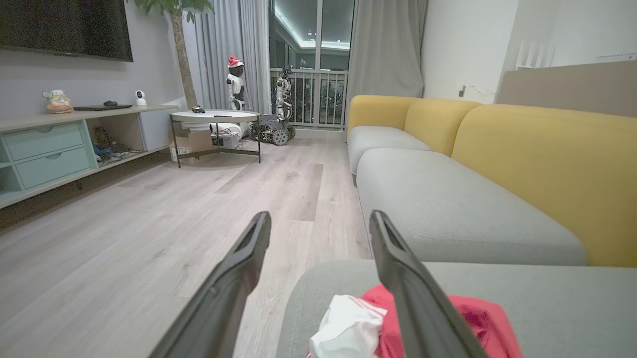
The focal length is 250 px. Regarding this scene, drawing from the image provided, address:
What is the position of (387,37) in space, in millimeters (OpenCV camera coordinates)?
(933, -1906, 3291)

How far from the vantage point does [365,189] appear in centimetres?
133.4

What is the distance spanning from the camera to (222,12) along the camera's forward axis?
3273 mm

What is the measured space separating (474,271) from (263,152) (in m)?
2.588

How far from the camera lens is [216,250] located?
1128 mm

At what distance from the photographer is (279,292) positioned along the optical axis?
91.0cm

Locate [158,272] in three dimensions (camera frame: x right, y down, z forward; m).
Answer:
(-0.638, 0.370, 0.982)

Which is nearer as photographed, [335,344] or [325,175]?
[335,344]

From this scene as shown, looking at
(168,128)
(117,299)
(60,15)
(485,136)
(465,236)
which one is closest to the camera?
(465,236)

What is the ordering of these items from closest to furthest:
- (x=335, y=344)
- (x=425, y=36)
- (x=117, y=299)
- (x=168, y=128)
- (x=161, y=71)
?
(x=335, y=344), (x=117, y=299), (x=168, y=128), (x=161, y=71), (x=425, y=36)

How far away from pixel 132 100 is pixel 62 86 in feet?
1.994

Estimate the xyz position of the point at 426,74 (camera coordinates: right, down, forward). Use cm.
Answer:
(136.7, -132.5, 312.1)

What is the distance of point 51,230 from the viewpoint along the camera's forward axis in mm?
1222

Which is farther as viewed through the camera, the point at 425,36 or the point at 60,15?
the point at 425,36

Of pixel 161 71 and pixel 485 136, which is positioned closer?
pixel 485 136

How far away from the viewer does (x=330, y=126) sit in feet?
13.161

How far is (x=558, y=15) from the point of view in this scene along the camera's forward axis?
5.076 feet

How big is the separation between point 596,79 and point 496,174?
540mm

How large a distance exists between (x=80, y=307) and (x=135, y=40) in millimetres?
2428

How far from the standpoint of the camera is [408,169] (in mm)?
1185

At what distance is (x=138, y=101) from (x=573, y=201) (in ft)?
9.689

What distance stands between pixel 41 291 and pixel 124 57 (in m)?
1.986

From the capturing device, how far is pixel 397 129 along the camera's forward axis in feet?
8.264
